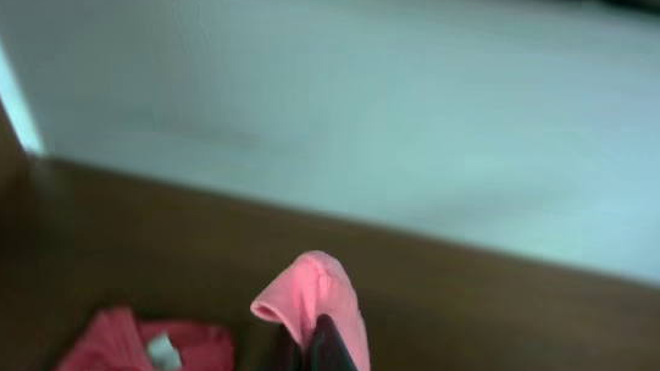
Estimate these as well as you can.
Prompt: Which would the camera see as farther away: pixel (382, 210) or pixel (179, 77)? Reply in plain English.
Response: The farther one is pixel (382, 210).

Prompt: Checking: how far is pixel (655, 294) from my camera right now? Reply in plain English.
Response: Roughly 70.3 centimeters.

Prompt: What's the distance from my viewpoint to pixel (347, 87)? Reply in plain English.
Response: That's 55.0 centimeters.

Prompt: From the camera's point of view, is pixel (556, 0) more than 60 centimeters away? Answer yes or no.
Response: No.

